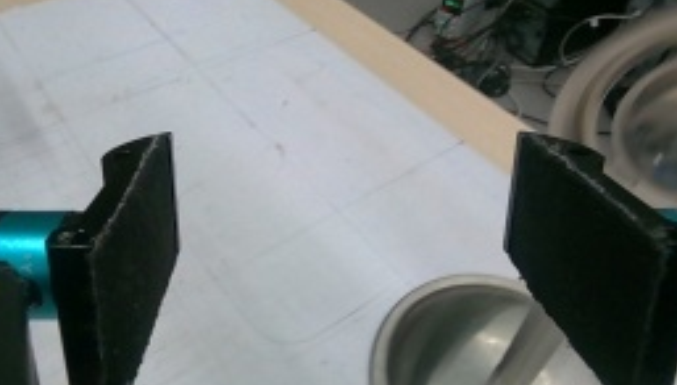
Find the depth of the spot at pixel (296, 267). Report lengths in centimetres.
Approximately 37.2 cm.
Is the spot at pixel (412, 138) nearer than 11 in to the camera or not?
no
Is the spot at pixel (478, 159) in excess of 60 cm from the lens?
no
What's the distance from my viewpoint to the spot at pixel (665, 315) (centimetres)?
Around 7.4 cm.
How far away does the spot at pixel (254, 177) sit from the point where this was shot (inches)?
Approximately 16.6 in.
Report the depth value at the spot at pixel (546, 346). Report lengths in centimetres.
Close to 28.6 cm.
